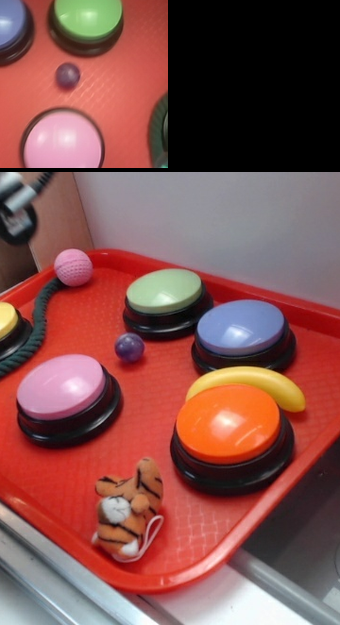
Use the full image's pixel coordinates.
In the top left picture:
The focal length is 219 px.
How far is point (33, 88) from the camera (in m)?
0.243
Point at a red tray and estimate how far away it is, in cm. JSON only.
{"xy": [129, 147], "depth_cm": 23.8}
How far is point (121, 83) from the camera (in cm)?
24.8
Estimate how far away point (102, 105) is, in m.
0.243
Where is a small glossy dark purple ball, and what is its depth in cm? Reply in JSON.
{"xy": [68, 75], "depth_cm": 22.6}
